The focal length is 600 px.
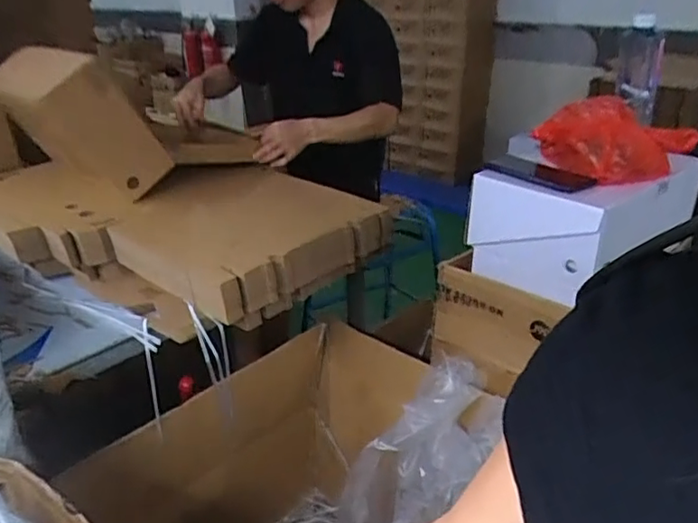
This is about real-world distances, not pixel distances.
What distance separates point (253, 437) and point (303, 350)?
0.210 meters

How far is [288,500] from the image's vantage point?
1388mm

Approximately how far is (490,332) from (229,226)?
1.811ft

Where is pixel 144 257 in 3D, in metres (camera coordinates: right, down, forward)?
(-0.344, -0.007, 0.997)

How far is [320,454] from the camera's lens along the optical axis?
1.396m

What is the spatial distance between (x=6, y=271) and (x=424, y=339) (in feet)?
3.279

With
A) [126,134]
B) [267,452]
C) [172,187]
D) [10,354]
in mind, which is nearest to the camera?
[10,354]

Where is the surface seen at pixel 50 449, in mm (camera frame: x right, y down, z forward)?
(-443, 279, 877)

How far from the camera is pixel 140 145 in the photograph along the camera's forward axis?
1047mm

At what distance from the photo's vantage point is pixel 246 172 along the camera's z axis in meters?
1.230

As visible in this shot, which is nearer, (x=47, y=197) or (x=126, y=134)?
(x=126, y=134)

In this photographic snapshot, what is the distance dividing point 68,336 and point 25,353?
74 mm

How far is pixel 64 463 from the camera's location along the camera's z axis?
88.7cm

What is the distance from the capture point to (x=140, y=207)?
1103mm

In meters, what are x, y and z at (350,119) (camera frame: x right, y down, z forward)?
(0.004, -0.320, 1.346)

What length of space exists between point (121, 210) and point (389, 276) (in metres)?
1.159

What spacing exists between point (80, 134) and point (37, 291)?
302 mm

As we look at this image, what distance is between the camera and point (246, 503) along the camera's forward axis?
1.290m

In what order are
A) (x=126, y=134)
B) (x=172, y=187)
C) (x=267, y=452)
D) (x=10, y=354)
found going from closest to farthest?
(x=10, y=354)
(x=126, y=134)
(x=172, y=187)
(x=267, y=452)

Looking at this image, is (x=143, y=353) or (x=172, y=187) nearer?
(x=143, y=353)

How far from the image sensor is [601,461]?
212mm

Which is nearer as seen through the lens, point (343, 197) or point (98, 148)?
point (98, 148)

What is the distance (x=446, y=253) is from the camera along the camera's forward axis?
2213 millimetres
